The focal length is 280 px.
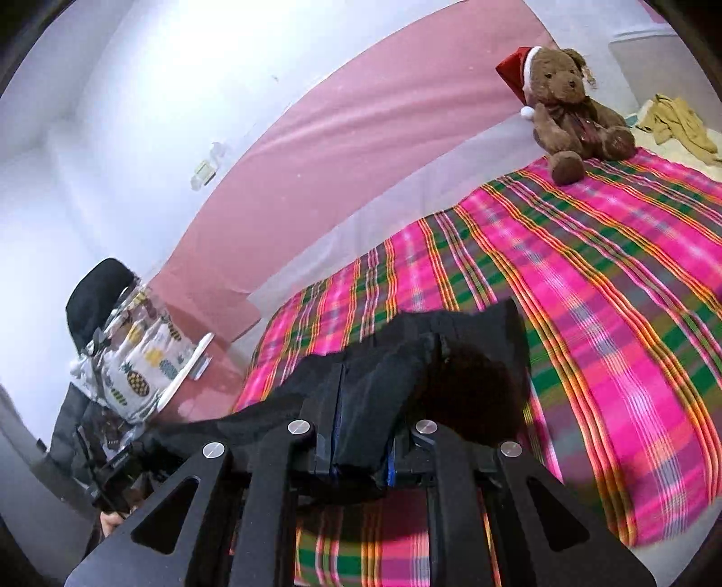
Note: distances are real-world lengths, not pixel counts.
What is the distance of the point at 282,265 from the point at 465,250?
2.506ft

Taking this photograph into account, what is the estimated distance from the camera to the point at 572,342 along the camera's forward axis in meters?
0.293

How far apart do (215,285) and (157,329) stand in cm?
48.1

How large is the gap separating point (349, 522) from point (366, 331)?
17.56 inches

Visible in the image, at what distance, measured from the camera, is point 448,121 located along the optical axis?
728 millimetres

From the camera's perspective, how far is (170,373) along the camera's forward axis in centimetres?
78.8

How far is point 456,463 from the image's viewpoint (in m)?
0.061

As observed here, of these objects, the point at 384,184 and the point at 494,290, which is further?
the point at 384,184

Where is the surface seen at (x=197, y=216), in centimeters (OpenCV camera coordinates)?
(-72.9, -39.2, 106.0)

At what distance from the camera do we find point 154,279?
118.7 centimetres

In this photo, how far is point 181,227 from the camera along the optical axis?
3.610ft

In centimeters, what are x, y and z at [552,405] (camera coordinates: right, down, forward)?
(22.9, 12.0, 25.4)

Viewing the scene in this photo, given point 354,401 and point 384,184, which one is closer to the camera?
point 354,401

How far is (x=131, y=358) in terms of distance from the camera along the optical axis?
68.6cm

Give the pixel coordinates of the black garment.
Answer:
[451,361]

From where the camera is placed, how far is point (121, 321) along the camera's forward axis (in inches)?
27.08

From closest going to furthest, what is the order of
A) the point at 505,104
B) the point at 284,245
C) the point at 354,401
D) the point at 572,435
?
the point at 354,401 → the point at 572,435 → the point at 505,104 → the point at 284,245

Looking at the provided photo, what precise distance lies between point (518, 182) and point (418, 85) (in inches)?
17.44
